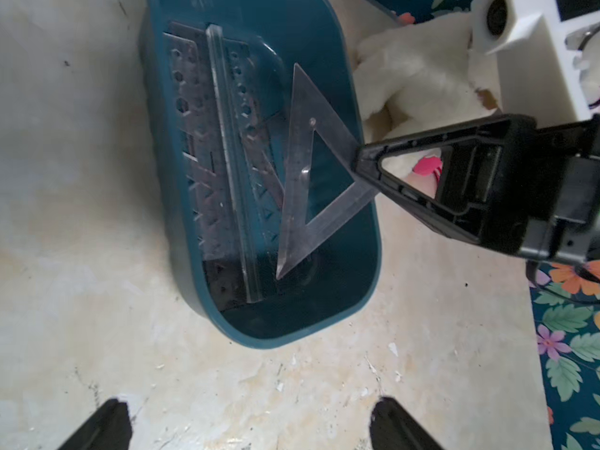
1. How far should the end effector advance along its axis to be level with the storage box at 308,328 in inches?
About 4 inches along the axis.
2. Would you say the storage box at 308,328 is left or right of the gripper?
For the storage box at 308,328, it's right.
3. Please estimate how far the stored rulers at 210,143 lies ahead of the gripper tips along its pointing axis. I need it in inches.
Estimated 8 inches.
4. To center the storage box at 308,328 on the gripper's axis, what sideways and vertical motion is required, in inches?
You'd move 1 inch right and 2 inches down.
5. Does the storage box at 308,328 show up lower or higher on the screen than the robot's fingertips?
The storage box at 308,328 is higher in the image.
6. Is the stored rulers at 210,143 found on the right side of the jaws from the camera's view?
no
